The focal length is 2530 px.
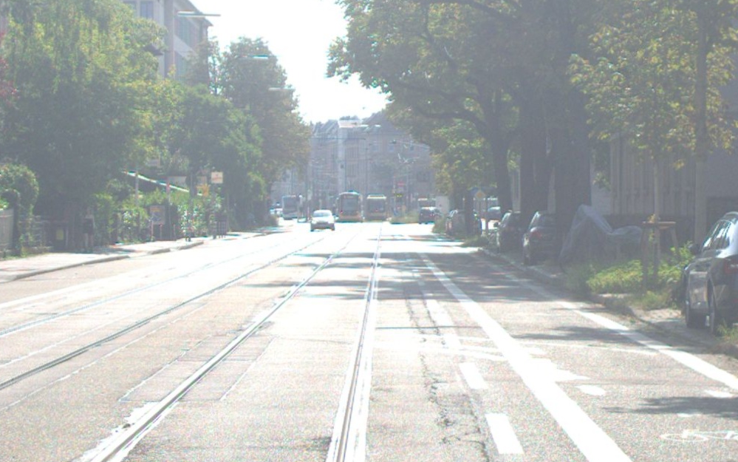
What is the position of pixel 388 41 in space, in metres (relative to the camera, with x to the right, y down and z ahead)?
(0.62, -5.92, 79.68)

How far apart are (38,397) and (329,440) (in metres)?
4.93

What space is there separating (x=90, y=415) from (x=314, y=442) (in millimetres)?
3173

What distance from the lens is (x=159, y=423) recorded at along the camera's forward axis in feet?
64.9

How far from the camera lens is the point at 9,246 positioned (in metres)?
75.3

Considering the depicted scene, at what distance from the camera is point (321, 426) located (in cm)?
1906

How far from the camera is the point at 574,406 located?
21344 mm

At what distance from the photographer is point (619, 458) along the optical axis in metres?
16.8

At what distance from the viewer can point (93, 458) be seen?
54.7 feet

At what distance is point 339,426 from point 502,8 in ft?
145

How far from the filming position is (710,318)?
31.8 meters

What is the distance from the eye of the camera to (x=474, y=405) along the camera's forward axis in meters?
21.2

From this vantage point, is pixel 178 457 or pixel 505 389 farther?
pixel 505 389

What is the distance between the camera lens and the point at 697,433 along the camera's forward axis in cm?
1887

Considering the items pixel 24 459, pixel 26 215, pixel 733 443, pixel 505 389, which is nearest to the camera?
pixel 24 459

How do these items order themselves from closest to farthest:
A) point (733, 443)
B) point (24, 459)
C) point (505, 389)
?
1. point (24, 459)
2. point (733, 443)
3. point (505, 389)

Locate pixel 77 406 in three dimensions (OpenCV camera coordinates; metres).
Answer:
(-2.45, 1.46, 21.23)

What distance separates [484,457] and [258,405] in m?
4.94

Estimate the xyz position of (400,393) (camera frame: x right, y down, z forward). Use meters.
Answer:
(0.28, 1.45, 22.73)

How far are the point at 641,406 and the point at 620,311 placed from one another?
66.5 feet

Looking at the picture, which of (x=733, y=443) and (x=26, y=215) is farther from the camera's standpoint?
(x=26, y=215)

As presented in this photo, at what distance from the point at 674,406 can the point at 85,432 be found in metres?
5.44
